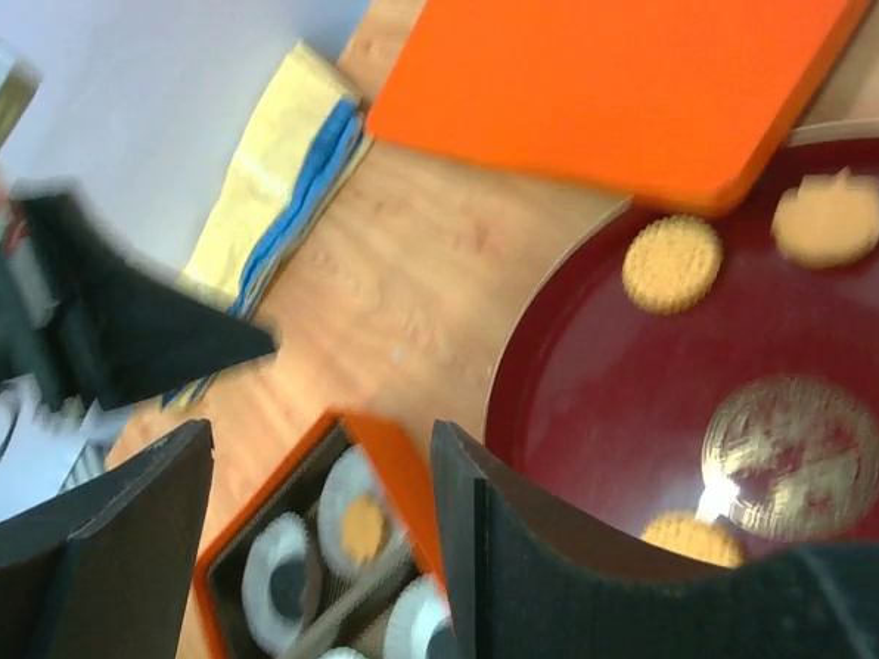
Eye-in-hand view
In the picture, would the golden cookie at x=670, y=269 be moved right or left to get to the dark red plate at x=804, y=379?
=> right
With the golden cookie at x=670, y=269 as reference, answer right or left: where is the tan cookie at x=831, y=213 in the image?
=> right
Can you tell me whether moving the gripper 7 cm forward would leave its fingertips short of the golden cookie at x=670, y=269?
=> yes
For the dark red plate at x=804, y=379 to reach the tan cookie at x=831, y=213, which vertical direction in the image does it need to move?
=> up
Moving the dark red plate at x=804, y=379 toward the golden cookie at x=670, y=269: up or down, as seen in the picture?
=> up
